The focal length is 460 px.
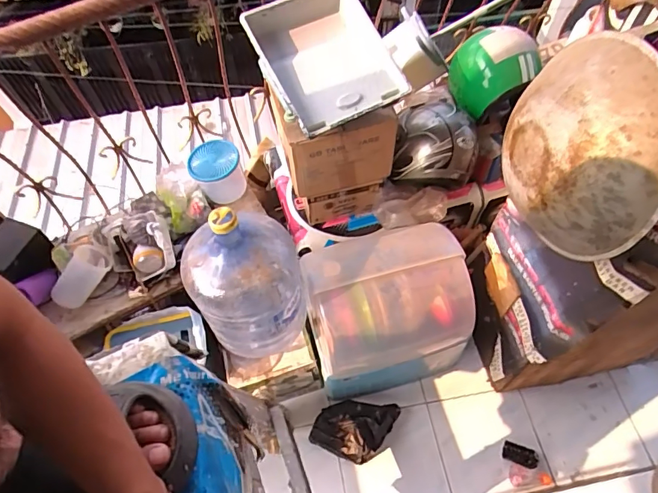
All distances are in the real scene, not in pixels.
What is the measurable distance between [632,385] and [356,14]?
1367 millimetres

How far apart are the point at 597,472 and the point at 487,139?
1.00 metres

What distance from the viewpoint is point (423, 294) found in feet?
3.96

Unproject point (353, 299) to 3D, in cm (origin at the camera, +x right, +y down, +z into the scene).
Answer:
(6.3, 13.4, 116.7)

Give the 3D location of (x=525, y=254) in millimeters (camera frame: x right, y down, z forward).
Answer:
(465, 19, 1096)

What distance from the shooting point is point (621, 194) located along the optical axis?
604 mm

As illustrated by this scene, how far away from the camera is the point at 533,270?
1068 mm

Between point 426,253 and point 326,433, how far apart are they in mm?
624

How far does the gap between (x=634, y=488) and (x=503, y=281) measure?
2.301ft

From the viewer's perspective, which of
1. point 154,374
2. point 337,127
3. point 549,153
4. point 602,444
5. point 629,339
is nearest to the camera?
point 154,374

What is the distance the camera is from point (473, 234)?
1533 millimetres

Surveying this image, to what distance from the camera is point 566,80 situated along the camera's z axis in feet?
2.10

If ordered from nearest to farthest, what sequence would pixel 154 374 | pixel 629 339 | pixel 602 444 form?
pixel 154 374 → pixel 629 339 → pixel 602 444

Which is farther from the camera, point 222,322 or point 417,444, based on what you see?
point 417,444

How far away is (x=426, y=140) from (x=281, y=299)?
0.58 metres

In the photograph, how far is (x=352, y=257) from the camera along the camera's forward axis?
1.27 metres

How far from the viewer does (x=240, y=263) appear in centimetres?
97.8

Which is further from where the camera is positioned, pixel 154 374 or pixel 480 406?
pixel 480 406

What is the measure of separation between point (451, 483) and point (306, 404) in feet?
1.58

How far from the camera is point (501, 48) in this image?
1150 millimetres

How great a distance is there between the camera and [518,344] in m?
1.19

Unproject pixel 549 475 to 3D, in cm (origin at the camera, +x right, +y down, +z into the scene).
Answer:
(63.3, 65.9, 132.9)
